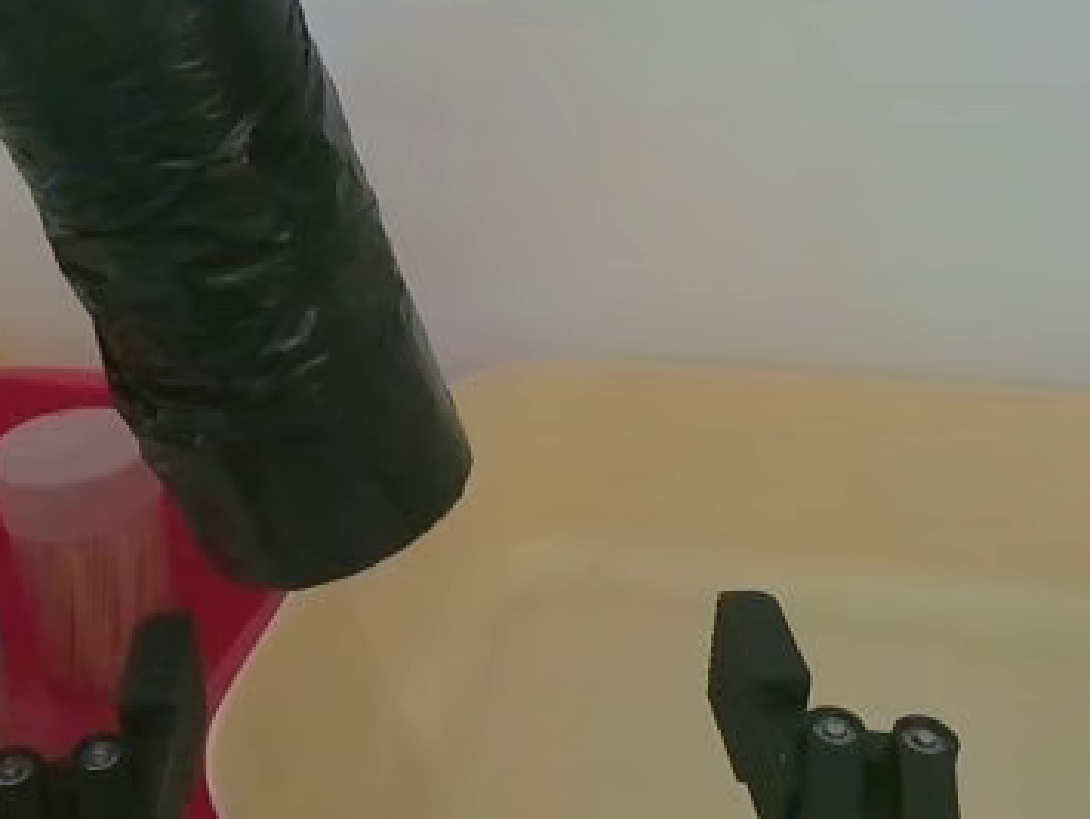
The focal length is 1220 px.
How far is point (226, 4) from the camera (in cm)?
13.9
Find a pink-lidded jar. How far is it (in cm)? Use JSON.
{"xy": [78, 494], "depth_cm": 35.7}
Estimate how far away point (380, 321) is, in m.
0.17
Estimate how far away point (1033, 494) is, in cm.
38.7
